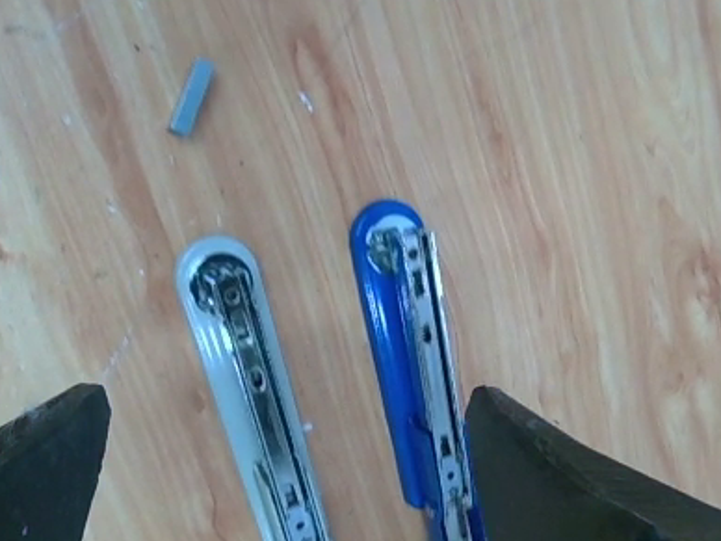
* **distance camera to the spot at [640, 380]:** 41.5 cm
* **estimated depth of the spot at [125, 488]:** 31.0 cm
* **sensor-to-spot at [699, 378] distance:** 43.2 cm
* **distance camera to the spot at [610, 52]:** 38.9 cm
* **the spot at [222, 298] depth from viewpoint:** 29.6 cm
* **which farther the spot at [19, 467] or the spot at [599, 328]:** the spot at [599, 328]
